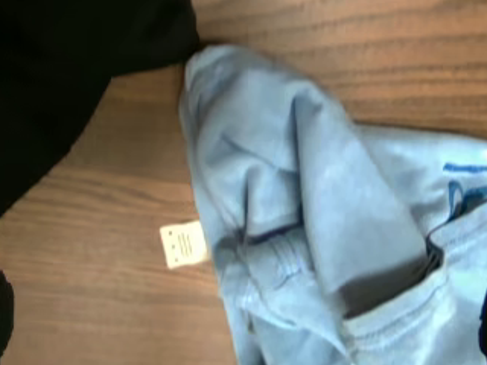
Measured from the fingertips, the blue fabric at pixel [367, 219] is 144 mm away.
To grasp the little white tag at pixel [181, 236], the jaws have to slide left.
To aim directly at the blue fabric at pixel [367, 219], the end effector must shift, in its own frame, down.
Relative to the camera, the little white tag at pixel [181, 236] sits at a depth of 273 mm.
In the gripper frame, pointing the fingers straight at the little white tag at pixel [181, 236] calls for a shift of 37 mm left and 104 mm down.
